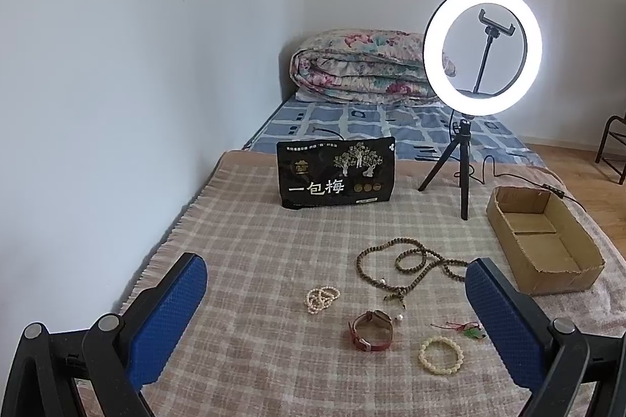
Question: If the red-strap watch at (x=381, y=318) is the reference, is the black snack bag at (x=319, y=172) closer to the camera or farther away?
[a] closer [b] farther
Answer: b

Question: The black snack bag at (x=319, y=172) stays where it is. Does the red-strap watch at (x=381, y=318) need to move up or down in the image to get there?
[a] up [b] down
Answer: a

